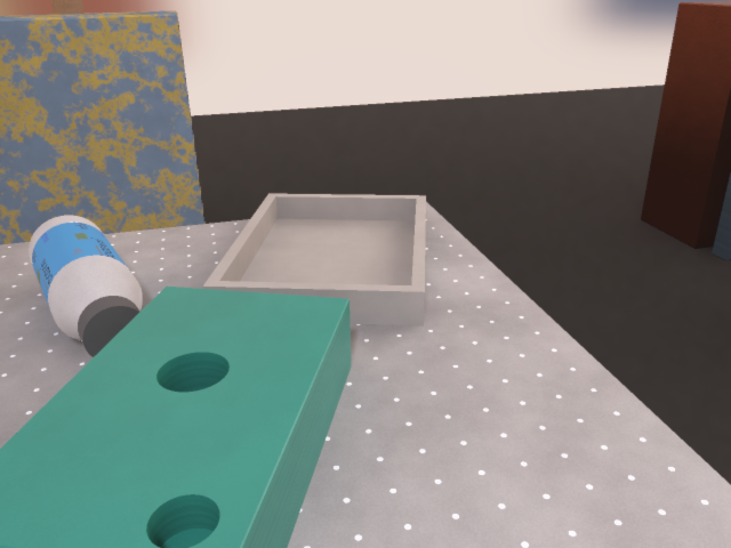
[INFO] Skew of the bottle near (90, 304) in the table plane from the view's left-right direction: 58°
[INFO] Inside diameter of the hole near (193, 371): 28 millimetres
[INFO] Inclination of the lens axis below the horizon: 25°
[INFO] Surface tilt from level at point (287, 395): 0°
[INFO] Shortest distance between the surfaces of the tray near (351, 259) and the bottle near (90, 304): 32 millimetres
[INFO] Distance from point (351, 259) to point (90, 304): 176 millimetres
